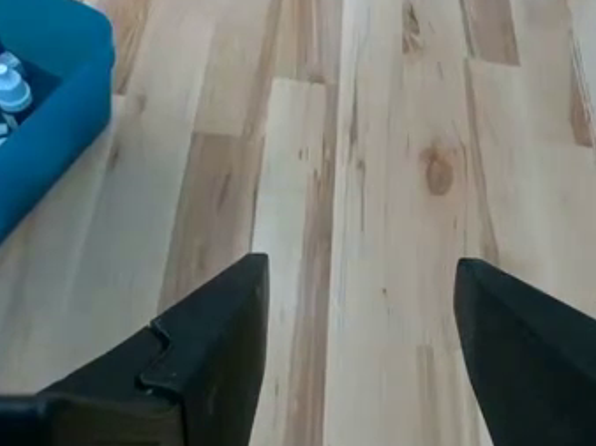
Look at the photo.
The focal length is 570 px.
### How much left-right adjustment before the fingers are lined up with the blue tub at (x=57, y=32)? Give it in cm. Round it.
Looks like 16 cm left.

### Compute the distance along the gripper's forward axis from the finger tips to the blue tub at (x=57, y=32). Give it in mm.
Roughly 230 mm.

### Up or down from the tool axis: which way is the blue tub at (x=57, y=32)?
The gripper should go up.

